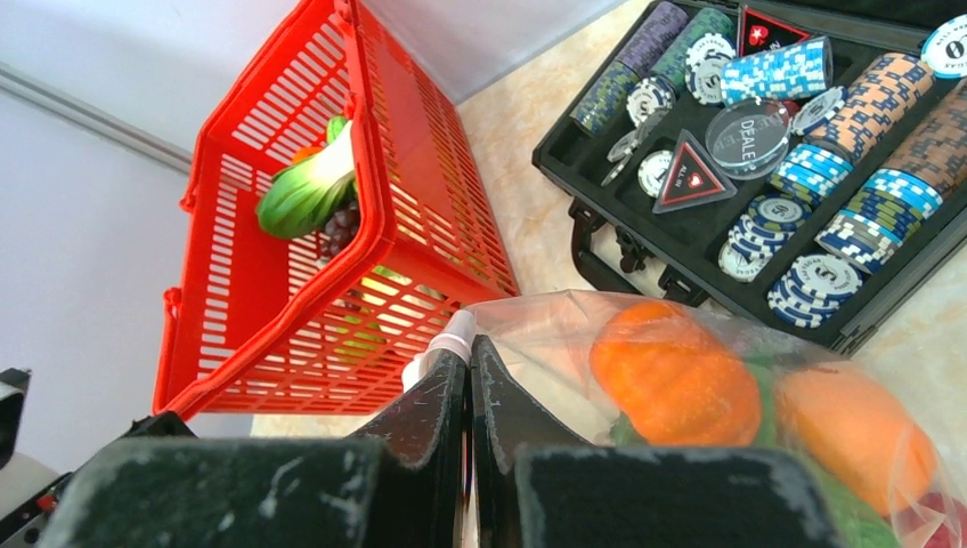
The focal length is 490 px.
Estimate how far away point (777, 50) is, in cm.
36.4
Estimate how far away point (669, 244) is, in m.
0.390
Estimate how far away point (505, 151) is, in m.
0.633
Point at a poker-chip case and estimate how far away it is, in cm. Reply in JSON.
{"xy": [871, 29], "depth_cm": 34.5}
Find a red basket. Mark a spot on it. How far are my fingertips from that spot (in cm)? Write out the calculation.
Where the fingertips would meet: at (470, 345), depth ≈ 14.9 cm
Red basket: at (293, 337), depth ≈ 39.8 cm
Ahead = object depth − fingertip depth = 39.8 − 14.9 = 24.9 cm
Right of the fingertips ≈ -15.0 cm
Down from the fingertips ≈ 2.8 cm
Total distance = √(ahead² + right² + down²) = √(24.9² + (-15.0)² + 2.8²) = 29.2 cm
